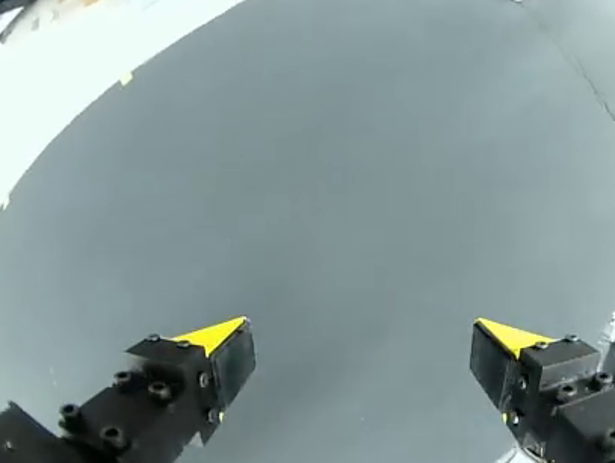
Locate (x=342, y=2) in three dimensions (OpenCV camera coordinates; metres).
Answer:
(0.035, -0.311, 0.354)

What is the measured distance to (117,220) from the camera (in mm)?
314

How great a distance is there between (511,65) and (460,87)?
0.382 feet

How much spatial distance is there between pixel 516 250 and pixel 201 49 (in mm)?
456

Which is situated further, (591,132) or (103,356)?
(591,132)

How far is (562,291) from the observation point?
305 millimetres

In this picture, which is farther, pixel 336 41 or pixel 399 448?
pixel 336 41

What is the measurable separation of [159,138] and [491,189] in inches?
15.22

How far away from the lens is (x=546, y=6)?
373 mm

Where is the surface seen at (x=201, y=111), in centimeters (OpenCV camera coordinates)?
(-12.4, -13.2, 33.1)

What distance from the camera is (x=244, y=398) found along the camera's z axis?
29.1 centimetres

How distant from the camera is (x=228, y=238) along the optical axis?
31.3cm

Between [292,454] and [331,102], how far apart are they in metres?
0.39

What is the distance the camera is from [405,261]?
0.31m

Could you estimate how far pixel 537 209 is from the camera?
0.32 meters

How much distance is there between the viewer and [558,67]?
1.152 feet

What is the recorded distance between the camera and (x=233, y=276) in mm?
308

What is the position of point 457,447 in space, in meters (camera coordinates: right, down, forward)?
(0.160, 0.257, 0.281)

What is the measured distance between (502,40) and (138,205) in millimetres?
544

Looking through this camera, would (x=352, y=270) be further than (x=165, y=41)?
No

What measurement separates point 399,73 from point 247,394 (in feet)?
1.30
